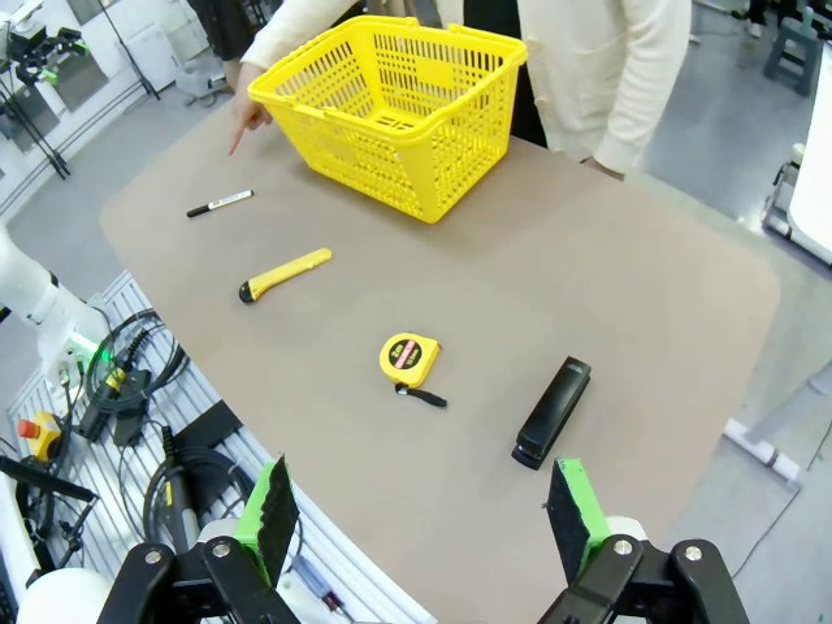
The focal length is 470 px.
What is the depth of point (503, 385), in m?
0.51
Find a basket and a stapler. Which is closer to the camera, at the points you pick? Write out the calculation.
Basket: pixel (391, 105), depth ≈ 79.5 cm
Stapler: pixel (553, 411), depth ≈ 44.3 cm
Comparison: 44.3 < 79.5
Closer to the camera: stapler
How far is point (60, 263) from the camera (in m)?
2.43
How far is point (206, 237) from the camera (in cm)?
74.8
